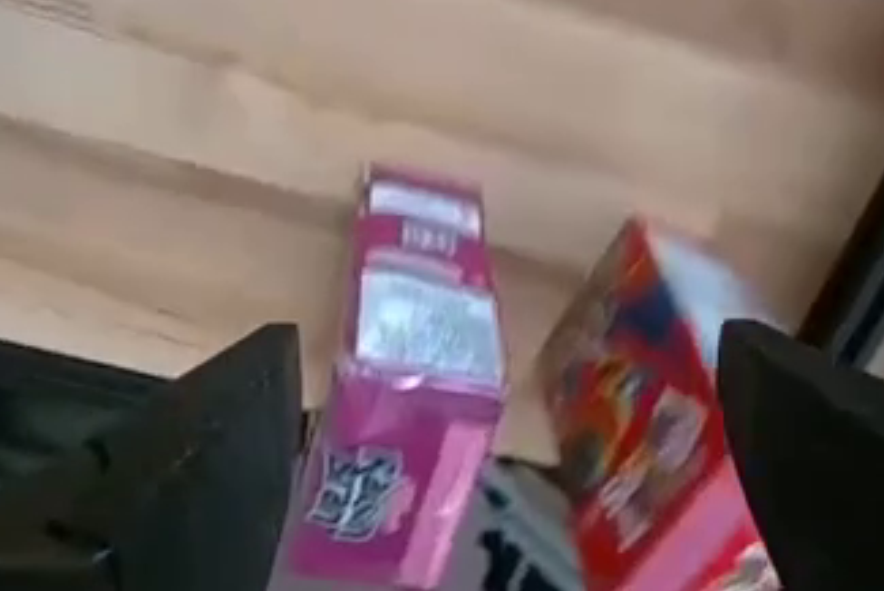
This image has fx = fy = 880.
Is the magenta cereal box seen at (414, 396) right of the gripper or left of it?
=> left
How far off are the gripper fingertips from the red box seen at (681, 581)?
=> 15.1 centimeters
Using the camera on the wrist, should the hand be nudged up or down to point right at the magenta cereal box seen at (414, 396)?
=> down
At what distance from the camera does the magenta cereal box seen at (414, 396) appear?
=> 20.6 centimeters
